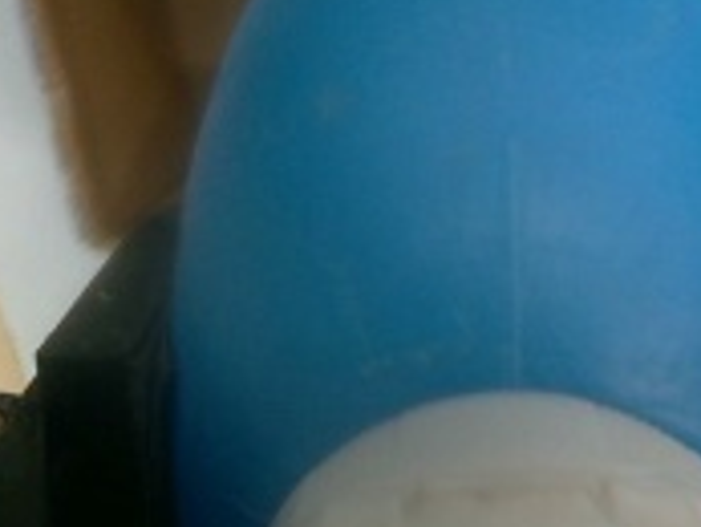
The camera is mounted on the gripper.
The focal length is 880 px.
> Which is nearer in depth, point (468,58) or point (74,168)? Reply in plain English.
point (468,58)
> Please report the distance between the lens and point (378,131). Roughly is fine. Reply in plain English.
Approximately 7 cm.
> Please report the distance between the lens and point (459,220). Roughly is fine. Reply in plain English.
Roughly 7 cm.
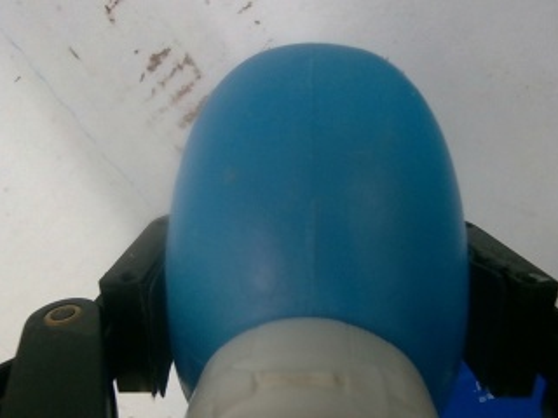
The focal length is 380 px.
> Which is nearer in depth, point (166,103) or the blue bottle at (314,209)? Reply in plain English.
the blue bottle at (314,209)
> Please report the distance between the lens and point (372,140). Roughly is fine. Reply in plain English.
Approximately 7 cm.
> Please report the distance between the lens and point (309,131). Roughly is fine. Reply in plain English.
Roughly 7 cm.
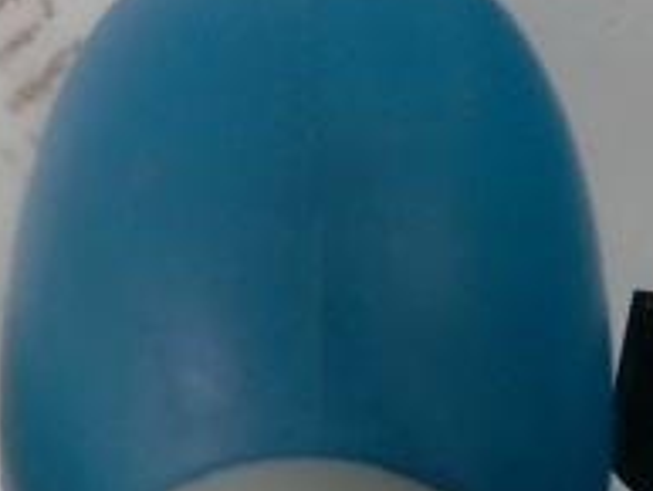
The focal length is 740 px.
> Which is nearer in depth, point (607,32) or the bottle at (309,242)? Reply in plain English.
the bottle at (309,242)
> Please report the distance between the lens and point (400,174). Roughly is fine. Reply in plain English.
Approximately 8 cm.
> Please report the distance between the lens and point (326,248). Roughly is fine. Reply in plain English.
Roughly 7 cm.
